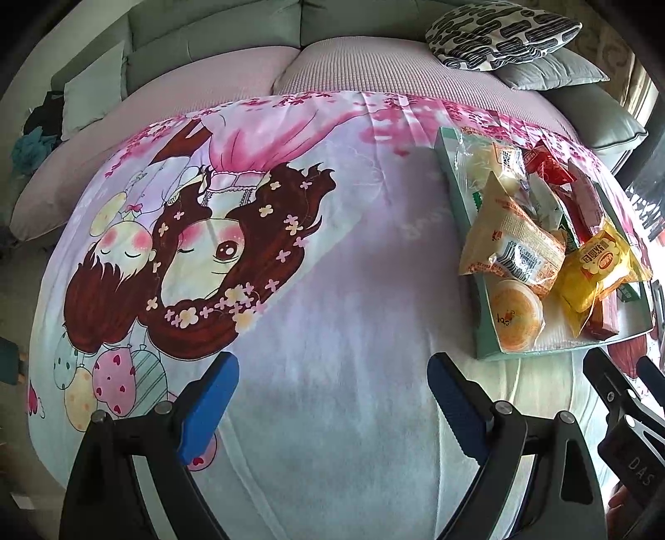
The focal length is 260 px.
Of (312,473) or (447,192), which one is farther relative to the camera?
(447,192)

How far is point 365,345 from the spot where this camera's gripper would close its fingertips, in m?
0.039

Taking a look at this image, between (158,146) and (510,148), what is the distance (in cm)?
44.7

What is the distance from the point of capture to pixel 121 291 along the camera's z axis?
0.183 meters

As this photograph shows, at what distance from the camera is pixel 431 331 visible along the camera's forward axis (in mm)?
163

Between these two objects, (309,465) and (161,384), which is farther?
(161,384)

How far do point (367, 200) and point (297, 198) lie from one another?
0.062m

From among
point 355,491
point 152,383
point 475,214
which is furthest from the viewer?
point 475,214

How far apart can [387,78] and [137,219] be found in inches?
17.98

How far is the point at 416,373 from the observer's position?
0.152 meters

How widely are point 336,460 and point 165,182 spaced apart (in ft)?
1.022

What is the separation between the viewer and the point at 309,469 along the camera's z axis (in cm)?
12.9

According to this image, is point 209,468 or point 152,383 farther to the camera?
point 152,383

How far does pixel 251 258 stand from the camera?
7.59 inches

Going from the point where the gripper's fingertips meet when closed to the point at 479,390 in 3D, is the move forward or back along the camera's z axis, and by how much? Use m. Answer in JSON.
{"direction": "back", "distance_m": 0.054}

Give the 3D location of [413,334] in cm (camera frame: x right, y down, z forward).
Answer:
(5.5, 3.3, 16.3)

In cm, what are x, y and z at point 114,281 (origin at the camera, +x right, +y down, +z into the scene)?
(-21.5, -0.4, 18.6)

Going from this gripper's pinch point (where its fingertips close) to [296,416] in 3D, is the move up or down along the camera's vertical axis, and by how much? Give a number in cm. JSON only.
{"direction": "down", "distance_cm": 4.7}

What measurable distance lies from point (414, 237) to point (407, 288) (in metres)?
0.046

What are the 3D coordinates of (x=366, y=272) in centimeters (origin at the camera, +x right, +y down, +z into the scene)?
(2.5, -1.0, 18.4)

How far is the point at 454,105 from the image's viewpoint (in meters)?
0.301

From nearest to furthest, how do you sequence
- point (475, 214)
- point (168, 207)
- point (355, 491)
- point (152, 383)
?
point (355, 491) < point (152, 383) < point (475, 214) < point (168, 207)

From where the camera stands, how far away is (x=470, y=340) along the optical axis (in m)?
0.158

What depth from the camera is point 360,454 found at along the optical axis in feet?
0.435

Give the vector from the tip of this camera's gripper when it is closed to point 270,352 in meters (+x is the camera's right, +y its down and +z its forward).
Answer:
(-0.040, 0.009, 0.032)

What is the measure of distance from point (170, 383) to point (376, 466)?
0.508 ft

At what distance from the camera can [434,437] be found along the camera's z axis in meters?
0.133
